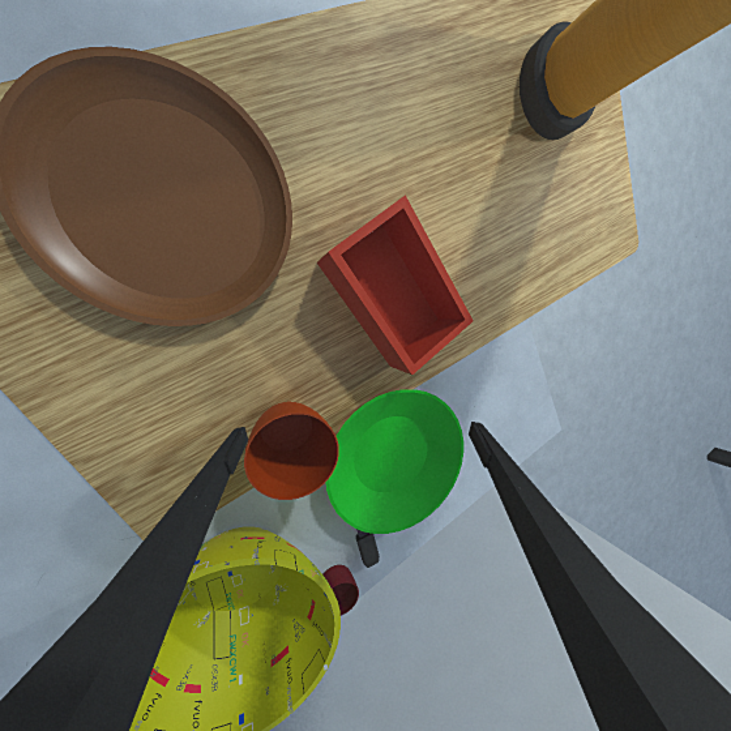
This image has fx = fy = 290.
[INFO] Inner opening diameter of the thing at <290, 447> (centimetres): 6.2
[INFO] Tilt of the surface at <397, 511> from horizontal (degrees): 34
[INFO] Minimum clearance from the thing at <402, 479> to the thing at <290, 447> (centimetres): 1.1
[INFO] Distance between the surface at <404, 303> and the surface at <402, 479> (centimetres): 18.4
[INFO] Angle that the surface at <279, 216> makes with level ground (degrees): 37
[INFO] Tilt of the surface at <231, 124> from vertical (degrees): 58
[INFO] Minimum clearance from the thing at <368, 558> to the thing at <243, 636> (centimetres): 5.8
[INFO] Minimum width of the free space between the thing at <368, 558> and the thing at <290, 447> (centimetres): 10.9
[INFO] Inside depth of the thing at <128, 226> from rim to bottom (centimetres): 1.1
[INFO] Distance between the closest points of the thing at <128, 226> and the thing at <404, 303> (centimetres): 2.5
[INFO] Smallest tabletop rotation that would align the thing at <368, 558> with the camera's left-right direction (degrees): 76
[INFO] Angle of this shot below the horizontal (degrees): 68
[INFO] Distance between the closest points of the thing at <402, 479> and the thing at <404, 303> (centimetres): 1.8
